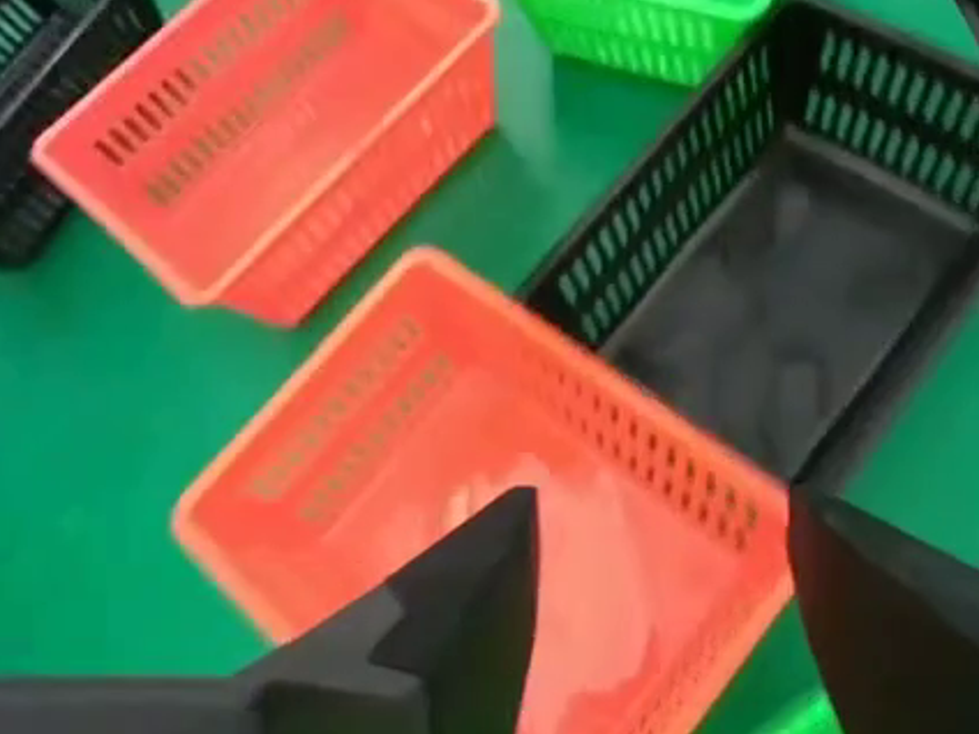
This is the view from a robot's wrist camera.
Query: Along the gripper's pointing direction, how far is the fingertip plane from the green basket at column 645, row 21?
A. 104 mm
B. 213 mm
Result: B
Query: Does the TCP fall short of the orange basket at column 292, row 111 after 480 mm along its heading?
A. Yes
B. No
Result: B
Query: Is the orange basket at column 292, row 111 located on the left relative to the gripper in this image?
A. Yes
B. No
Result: A
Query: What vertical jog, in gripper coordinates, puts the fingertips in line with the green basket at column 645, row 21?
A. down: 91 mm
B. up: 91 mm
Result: B
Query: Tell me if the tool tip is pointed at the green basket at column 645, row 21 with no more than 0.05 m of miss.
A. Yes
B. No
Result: B
